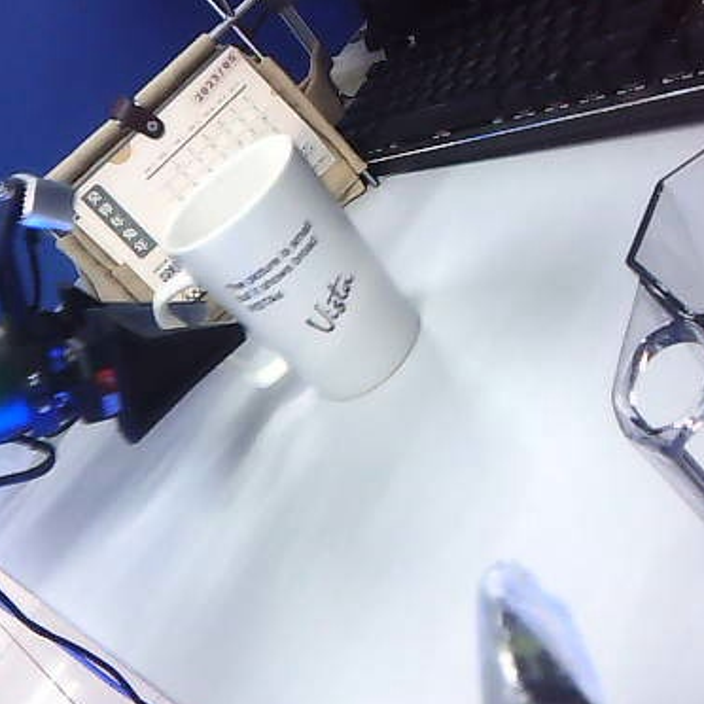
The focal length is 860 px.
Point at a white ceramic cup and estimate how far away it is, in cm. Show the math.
Position in the image: (301, 290)
Edges: (195, 192), (351, 397)
Apparent size = √((351 - 195)² + (397 - 192)²) = 258 px
Actual size ≈ 13.3 cm
Depth = focal length × actual size / apparent size = 860 × 13.3 / 258 = 44.3 cm
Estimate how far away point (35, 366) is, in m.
0.41
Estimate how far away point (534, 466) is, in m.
0.34
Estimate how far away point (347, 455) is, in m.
0.41
